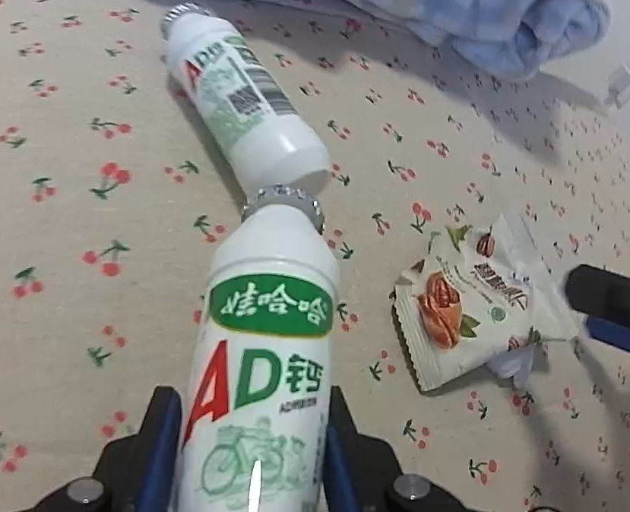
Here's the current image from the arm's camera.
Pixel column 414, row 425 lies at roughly 18 centimeters from the camera.
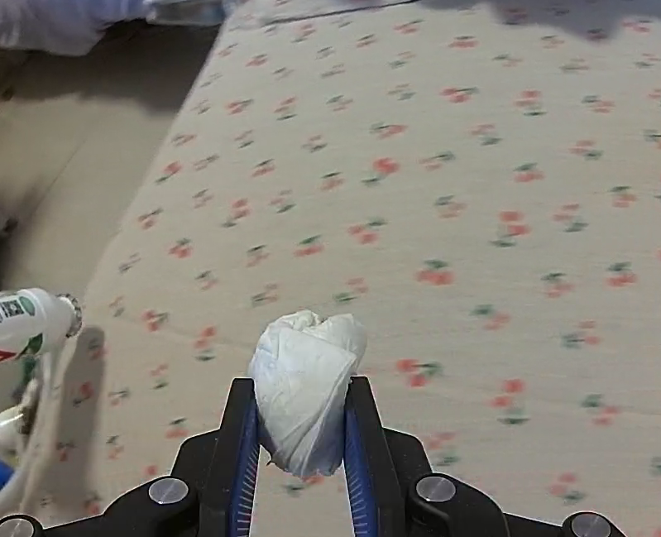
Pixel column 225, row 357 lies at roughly 25 centimeters from the camera.
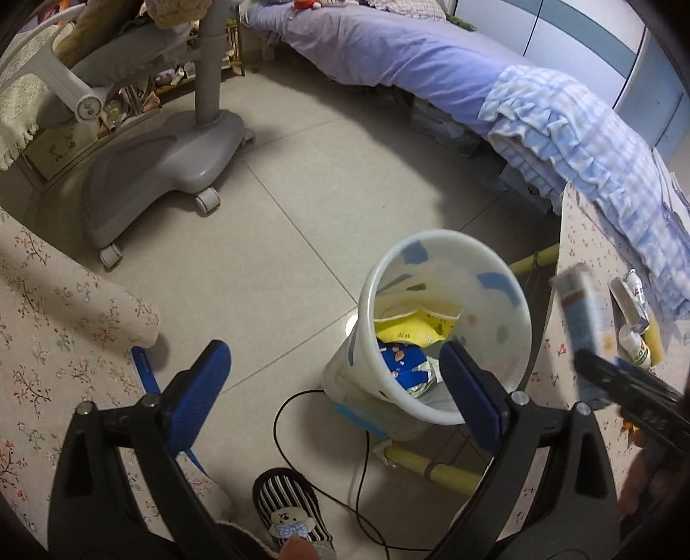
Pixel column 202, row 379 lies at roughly 8 centimeters from the camera.
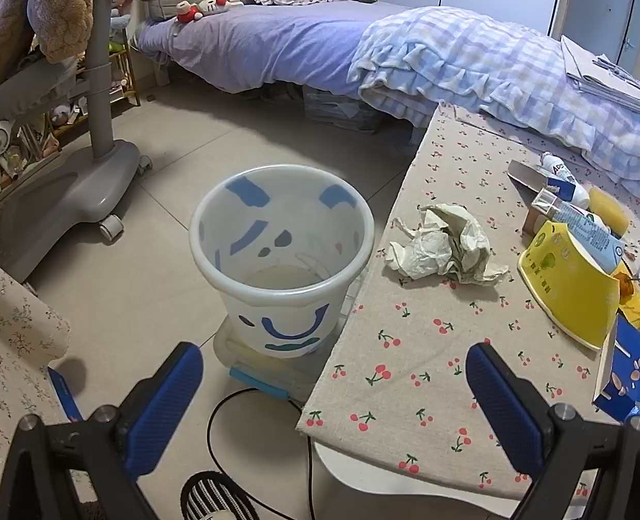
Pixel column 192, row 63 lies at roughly 101 centimeters from the camera.
